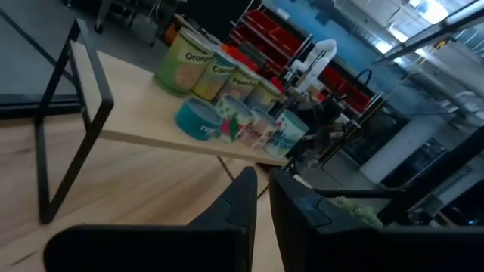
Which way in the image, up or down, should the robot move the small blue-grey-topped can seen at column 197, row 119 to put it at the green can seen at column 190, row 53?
up
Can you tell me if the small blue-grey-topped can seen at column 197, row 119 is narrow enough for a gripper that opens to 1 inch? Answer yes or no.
no
